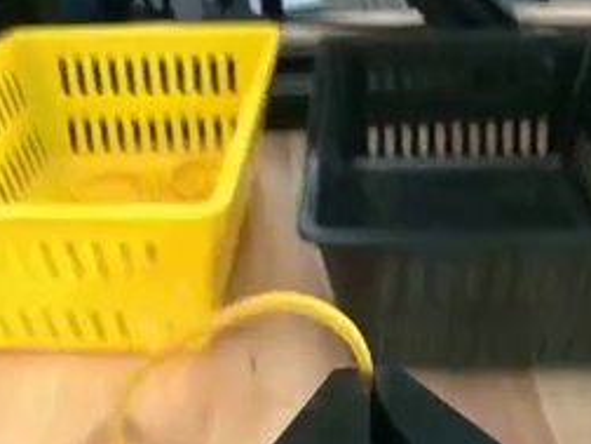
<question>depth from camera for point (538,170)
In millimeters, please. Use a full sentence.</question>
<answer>The depth of point (538,170) is 313 millimetres.</answer>
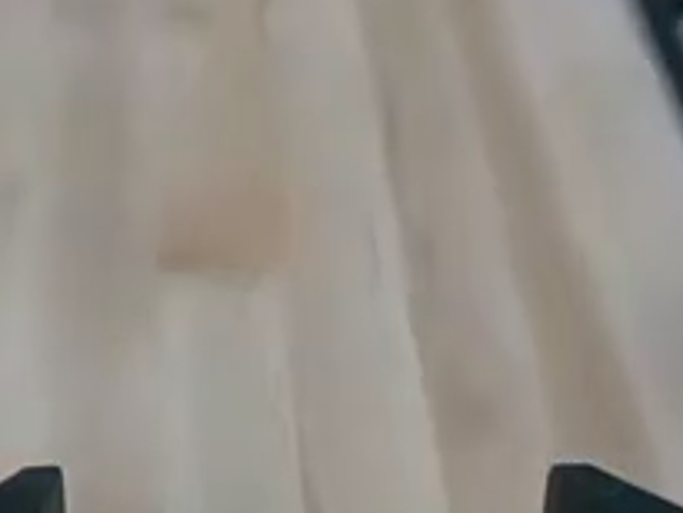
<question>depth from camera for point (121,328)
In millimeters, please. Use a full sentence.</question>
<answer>The depth of point (121,328) is 350 millimetres.</answer>
